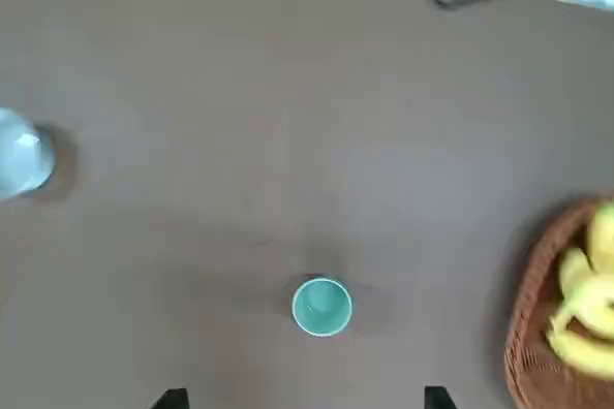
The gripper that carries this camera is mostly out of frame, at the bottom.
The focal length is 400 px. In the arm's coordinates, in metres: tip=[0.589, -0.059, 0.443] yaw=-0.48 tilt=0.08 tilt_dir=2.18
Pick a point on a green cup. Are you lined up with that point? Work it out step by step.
Green cup: at (323, 307)
Going straight down, the gripper lands at: (349, 263)
Gap right in the picture ≈ -0.039 m
Gap up in the picture ≈ -0.064 m
Picture right, in the arm's axes = (cos(yaw), sin(yaw)) = (cos(-0.48), sin(-0.48)) = (0.887, -0.462)
Picture up, in the arm's axes = (-sin(yaw), cos(yaw)) = (0.462, 0.887)
Move = gap right × picture right + gap up × picture up = -0.039 × (0.887, -0.462) + (-0.064) × (0.462, 0.887) = (-0.064, -0.039) m
Target = tip + move = (0.589, -0.059) + (-0.064, -0.039) = (0.525, -0.098) m
Distance to move = √((-0.064)² + (-0.039)²) = 0.075 m
Lined up (within 0.02 m)? 0.075 ≥ 0.02, so no
